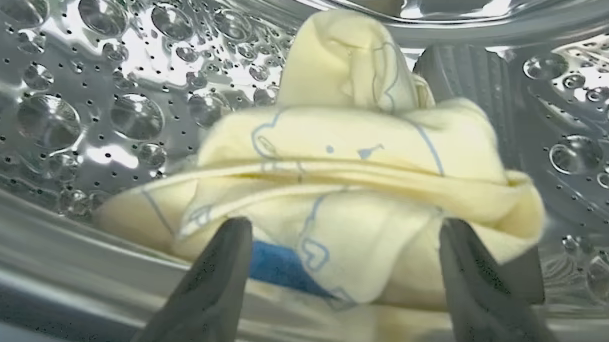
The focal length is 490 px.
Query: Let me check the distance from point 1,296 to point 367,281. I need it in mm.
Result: 83
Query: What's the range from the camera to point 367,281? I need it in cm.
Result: 12.7
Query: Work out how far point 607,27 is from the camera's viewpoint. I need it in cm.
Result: 27.0
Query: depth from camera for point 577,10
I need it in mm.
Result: 282
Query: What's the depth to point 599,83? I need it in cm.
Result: 25.4
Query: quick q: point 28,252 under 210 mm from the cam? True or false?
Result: true
